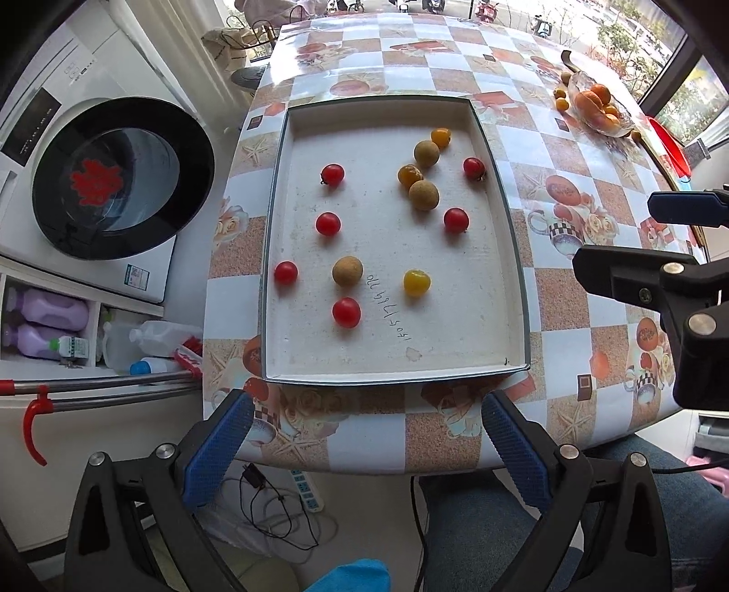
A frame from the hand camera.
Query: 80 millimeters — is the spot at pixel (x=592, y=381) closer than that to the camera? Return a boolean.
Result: false
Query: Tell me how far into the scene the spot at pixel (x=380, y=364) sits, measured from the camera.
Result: about 230 millimeters
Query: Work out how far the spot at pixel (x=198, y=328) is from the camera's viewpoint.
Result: about 766 millimeters
